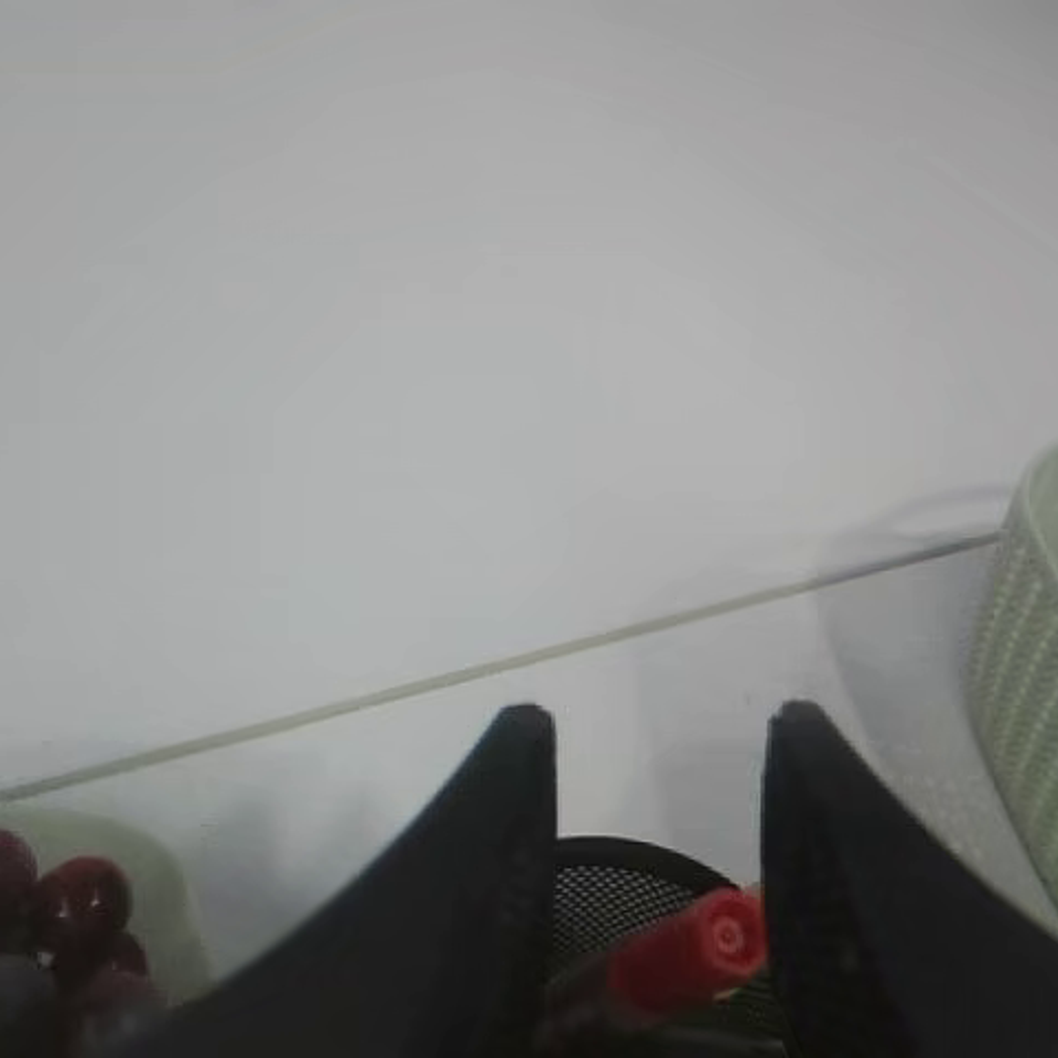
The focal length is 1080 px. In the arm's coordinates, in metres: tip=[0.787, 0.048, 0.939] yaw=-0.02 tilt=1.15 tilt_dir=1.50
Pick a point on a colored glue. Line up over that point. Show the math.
Colored glue: at (686, 955)
Where the gripper would land: (602, 1021)
Offset right in the image: about 0.011 m
Offset up in the image: about 0.003 m
Image right, in the arm's axes = (cos(yaw), sin(yaw)) = (cos(-0.02), sin(-0.02)) = (1.000, -0.020)
Image up, in the arm's axes = (-sin(yaw), cos(yaw)) = (0.020, 1.000)
Move = offset right * image right + offset up * image up = 0.011 * (1.000, -0.020) + 0.003 * (0.020, 1.000) = (0.011, 0.003) m
Goal = tip + move = (0.787, 0.048) + (0.011, 0.003) = (0.798, 0.051) m
Distance to move = sqrt(0.011^2 + 0.003^2) = 0.011 m
Lined up to begin with (within 0.02 m)? 0.011 < 0.02, so yes
